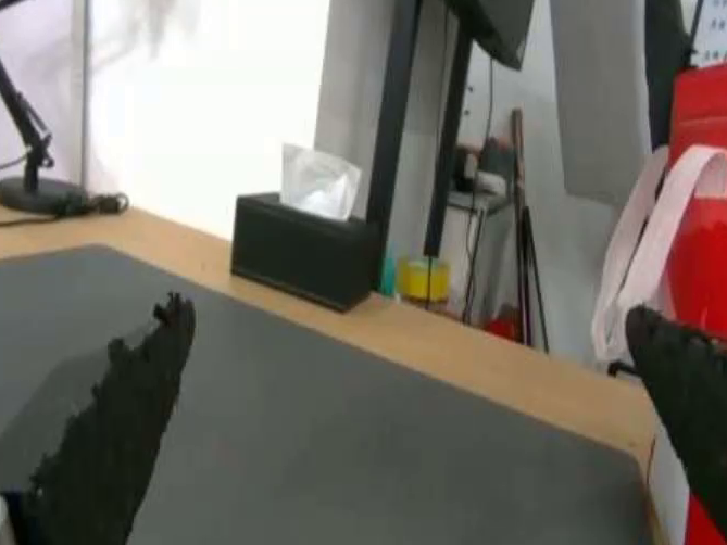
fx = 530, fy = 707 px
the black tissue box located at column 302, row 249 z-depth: 0.804 m
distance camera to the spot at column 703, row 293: 0.330 m
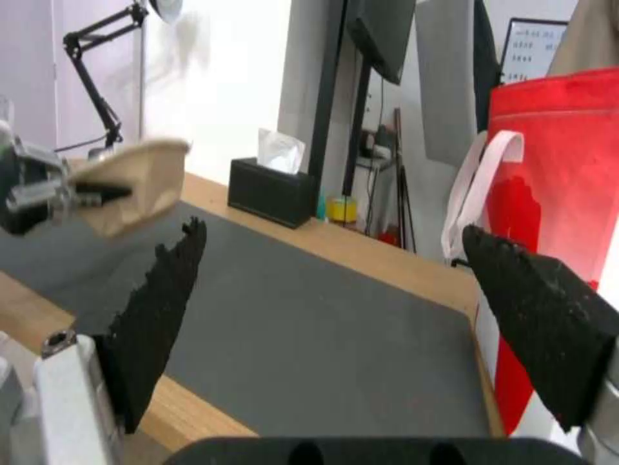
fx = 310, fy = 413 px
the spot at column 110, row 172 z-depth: 0.440 m
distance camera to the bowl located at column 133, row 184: 0.458 m
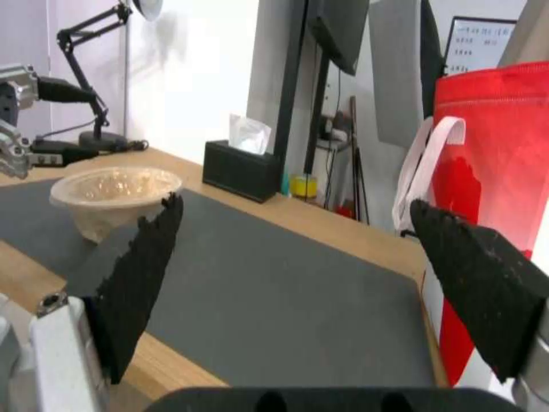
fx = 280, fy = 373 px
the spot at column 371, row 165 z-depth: 3.025 m
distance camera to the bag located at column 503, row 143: 0.278 m
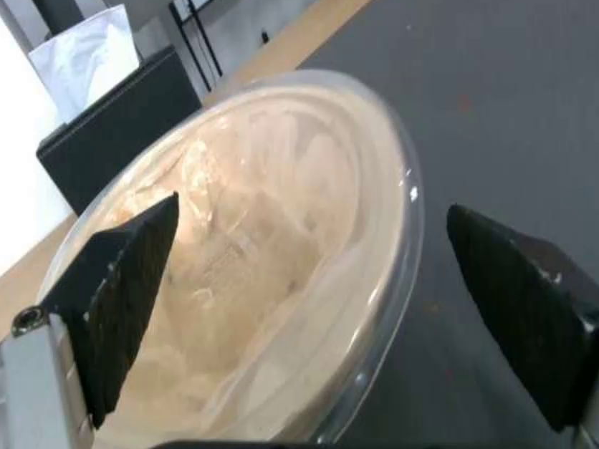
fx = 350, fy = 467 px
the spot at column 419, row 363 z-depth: 0.140 m
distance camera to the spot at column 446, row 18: 0.336 m
